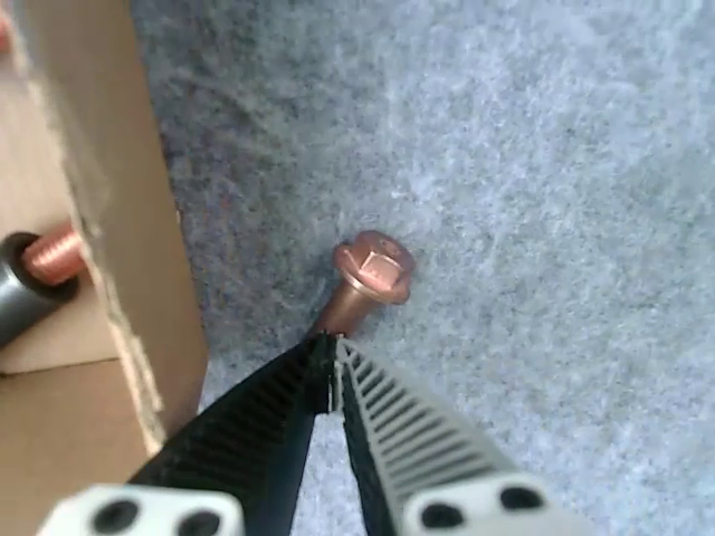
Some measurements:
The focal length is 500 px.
- depth reading for point (x=363, y=181): 4 inches
- depth to the copper bolt at (x=373, y=273): 4 inches
- point (x=560, y=470) depth value: 6 inches
- farther one between point (x=593, y=460) and point (x=303, y=338): point (x=593, y=460)
- deeper of point (x=25, y=182) and point (x=704, y=199): point (x=704, y=199)
